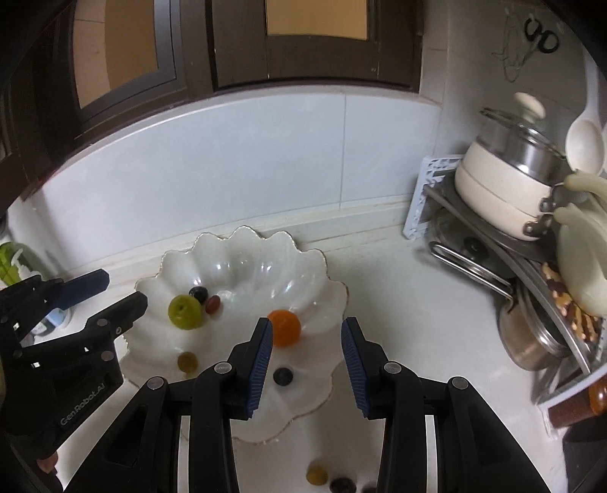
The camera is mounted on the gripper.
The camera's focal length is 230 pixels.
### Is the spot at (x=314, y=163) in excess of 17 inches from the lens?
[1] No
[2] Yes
[1]

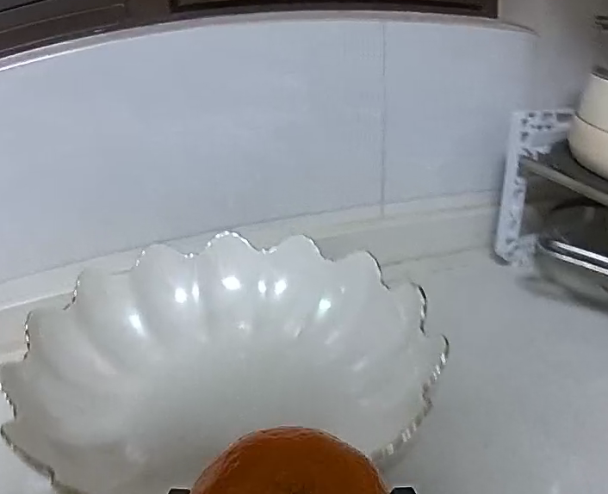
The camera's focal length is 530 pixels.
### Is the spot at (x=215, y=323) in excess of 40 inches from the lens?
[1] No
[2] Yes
[1]

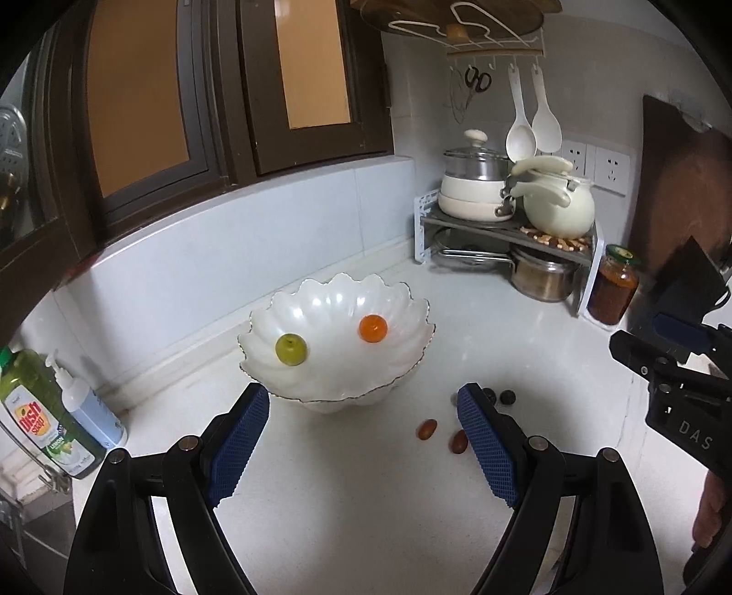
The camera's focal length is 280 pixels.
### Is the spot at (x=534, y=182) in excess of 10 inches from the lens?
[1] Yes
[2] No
[1]

